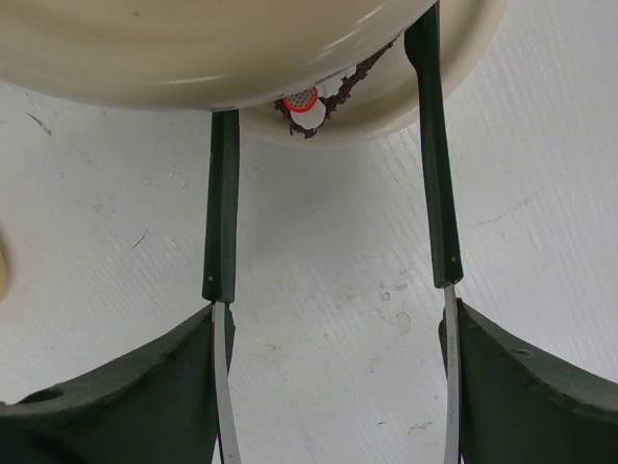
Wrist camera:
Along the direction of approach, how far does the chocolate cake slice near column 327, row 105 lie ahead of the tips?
6.5 cm
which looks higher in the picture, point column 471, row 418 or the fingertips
the fingertips
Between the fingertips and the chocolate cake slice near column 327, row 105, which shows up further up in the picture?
the chocolate cake slice near column 327, row 105
